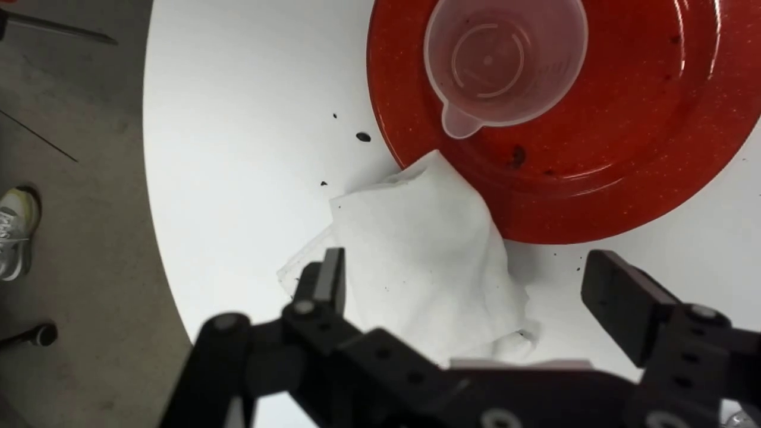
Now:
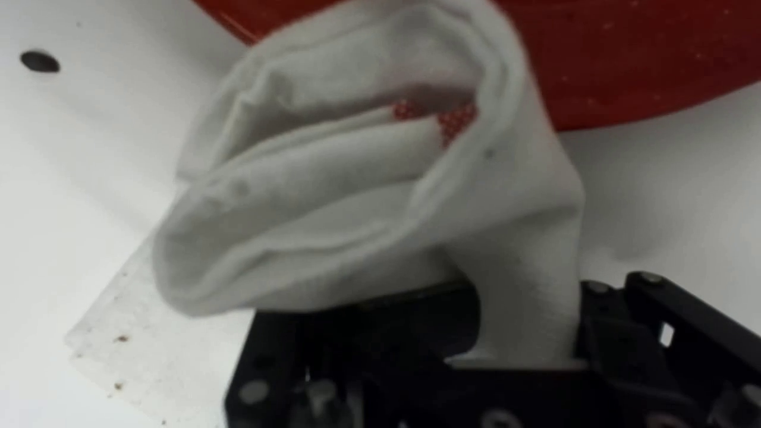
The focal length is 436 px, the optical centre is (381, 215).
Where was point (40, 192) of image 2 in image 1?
[346, 189]
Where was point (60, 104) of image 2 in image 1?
[366, 153]
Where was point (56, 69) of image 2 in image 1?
[369, 138]
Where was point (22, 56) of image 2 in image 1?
[357, 132]
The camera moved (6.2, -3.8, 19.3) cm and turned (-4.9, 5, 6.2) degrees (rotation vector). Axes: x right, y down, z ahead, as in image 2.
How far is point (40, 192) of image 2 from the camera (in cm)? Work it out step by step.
Same point in image 1: (346, 189)
Lens distortion: small
Corrected for the turn = (346, 189) rotated by (4.9, -5, -6.2) degrees = (302, 157)
Shift in x = 302 - 40 = 262 px
Pixels from centre = 302 - 381 = -79 px
Depth = (focal length * move right - pixels from centre * move ahead) / shift = (436 * 6.2 - (-79) * 19.3) / 262 = (2703.2 - (-1524.7)) / 262 = 4227.9 / 262 = 16.1 cm
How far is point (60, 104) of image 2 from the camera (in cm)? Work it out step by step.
Same point in image 1: (366, 153)
Lens distortion: small
Corrected for the turn = (366, 153) rotated by (4.9, -5, -6.2) degrees = (318, 118)
Shift in x = 318 - 60 = 258 px
Pixels from centre = 318 - 381 = -63 px
Depth = (focal length * move right - pixels from centre * move ahead) / shift = (436 * 6.2 - (-63) * 19.3) / 258 = (2703.2 - (-1215.9)) / 258 = 3919.1 / 258 = 15.2 cm
